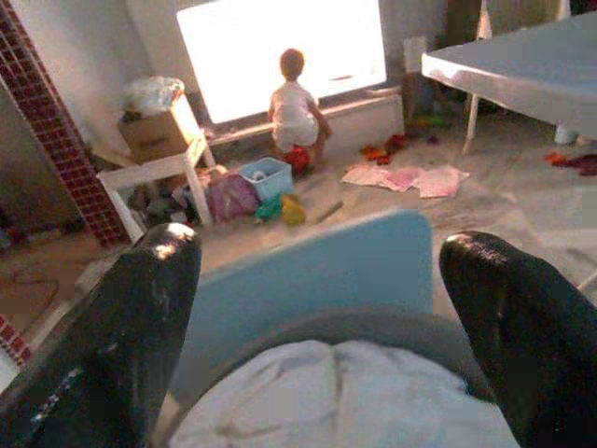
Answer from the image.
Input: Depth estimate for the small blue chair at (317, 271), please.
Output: 43.7 cm
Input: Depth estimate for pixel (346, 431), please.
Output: 29.9 cm
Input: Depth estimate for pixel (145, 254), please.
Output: 7.7 cm
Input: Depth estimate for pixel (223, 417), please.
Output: 31.3 cm
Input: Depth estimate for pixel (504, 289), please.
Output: 7.5 cm
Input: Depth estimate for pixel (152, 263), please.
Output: 7.4 cm
